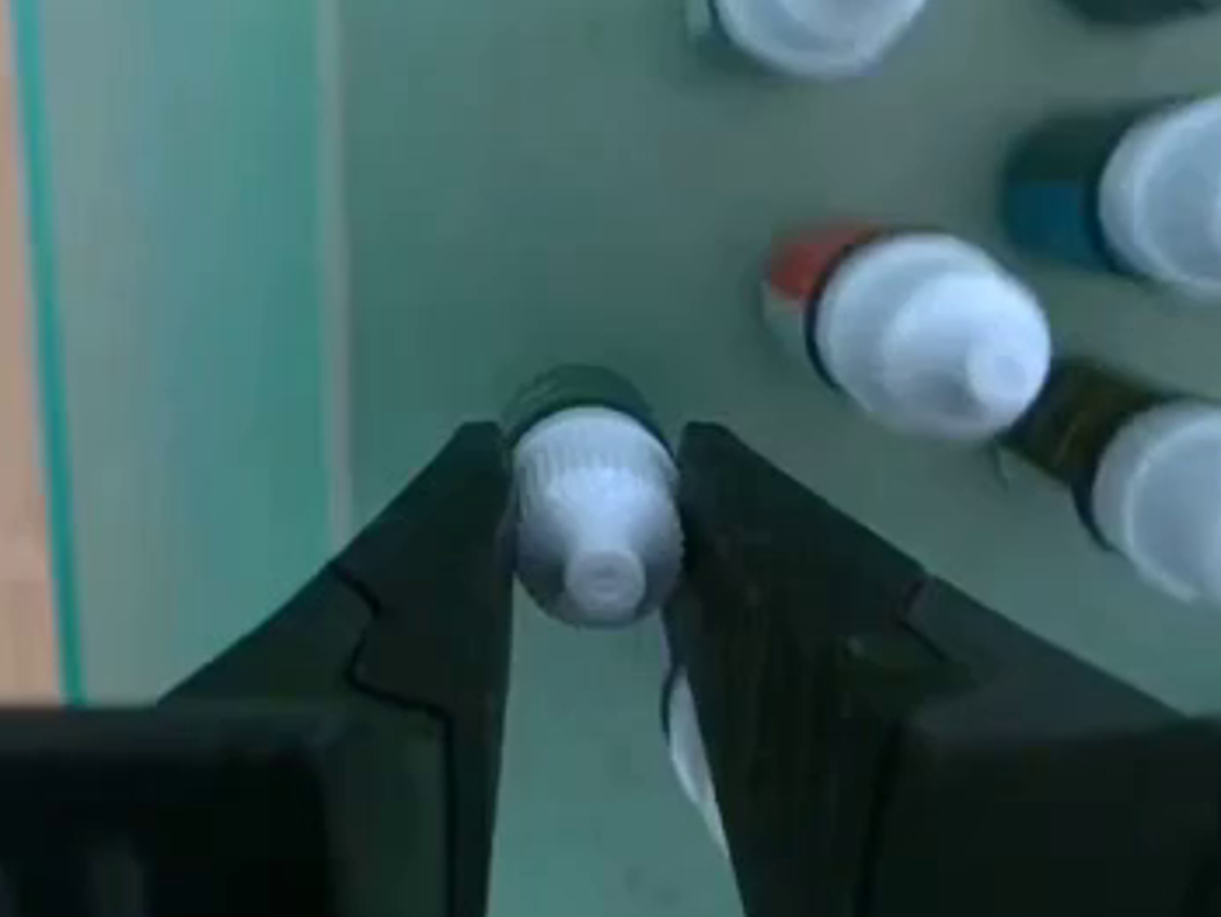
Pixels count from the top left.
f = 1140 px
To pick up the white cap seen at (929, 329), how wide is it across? The true width of the white cap seen at (929, 329) is 1.9 cm.
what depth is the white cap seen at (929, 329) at The white cap seen at (929, 329) lies at roughly 9.6 cm from the camera.
